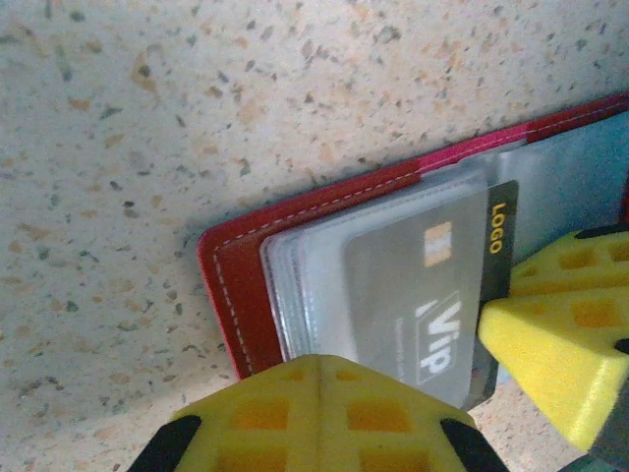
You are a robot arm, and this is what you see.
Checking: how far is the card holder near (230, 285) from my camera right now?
3.2 in.
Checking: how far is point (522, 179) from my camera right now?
4.5 in.
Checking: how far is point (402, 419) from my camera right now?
2.6 in.
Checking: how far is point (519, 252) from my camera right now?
5.0 in.
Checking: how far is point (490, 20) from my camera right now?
3.8 in.
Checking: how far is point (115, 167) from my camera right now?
2.8 in.
